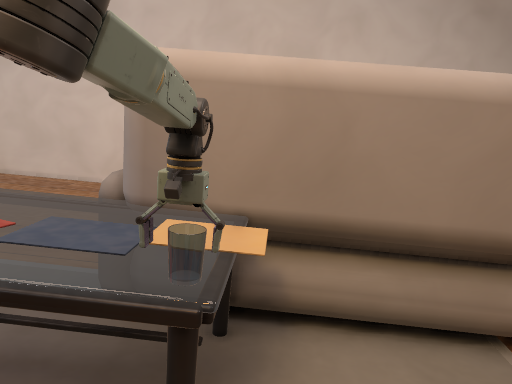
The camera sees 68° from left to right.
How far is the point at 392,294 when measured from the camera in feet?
3.988

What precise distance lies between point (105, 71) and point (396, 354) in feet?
3.986

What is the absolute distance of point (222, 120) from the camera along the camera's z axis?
43.06 inches

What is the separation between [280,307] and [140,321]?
743 mm

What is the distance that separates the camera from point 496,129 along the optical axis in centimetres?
104.6

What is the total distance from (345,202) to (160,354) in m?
0.704

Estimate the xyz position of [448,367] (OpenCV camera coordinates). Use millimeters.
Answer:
(593, 540, 1159)

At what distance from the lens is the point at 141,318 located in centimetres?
60.9

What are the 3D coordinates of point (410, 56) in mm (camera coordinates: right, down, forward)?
(1311, -1150, 3193)

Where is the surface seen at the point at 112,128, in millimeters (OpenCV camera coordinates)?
(-1329, -588, 3486)

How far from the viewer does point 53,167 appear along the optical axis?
11.797 ft

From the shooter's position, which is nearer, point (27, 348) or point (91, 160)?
point (27, 348)

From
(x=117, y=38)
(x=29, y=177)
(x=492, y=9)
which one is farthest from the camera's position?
(x=29, y=177)

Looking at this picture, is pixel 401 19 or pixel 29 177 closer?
pixel 401 19

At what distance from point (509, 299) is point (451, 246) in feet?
0.905

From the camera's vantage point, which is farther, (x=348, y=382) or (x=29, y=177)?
(x=29, y=177)

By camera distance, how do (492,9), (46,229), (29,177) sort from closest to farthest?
(46,229)
(492,9)
(29,177)

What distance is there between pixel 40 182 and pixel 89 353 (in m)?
2.769

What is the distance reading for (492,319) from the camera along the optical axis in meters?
1.211

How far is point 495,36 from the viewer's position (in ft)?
10.234

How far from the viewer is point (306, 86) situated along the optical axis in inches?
41.80

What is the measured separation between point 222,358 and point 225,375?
7.5cm

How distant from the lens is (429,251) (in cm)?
127.3
